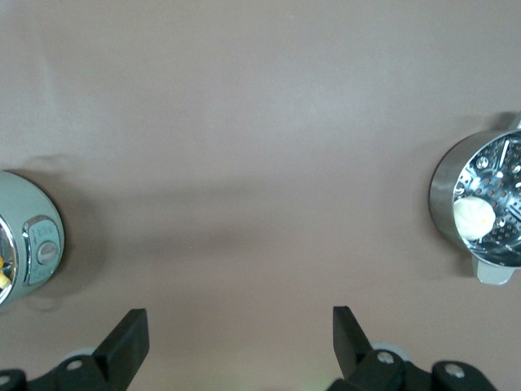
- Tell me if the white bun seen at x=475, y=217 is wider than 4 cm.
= yes
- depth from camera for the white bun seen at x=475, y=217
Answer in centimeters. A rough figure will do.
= 56
